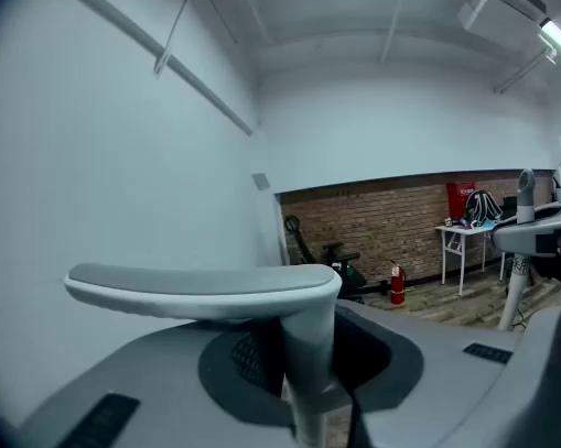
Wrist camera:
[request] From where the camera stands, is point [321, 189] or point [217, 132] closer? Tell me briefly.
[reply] Going with point [217, 132].
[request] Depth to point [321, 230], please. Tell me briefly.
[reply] 200 centimeters or so.
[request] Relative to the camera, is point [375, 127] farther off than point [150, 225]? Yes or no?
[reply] Yes.
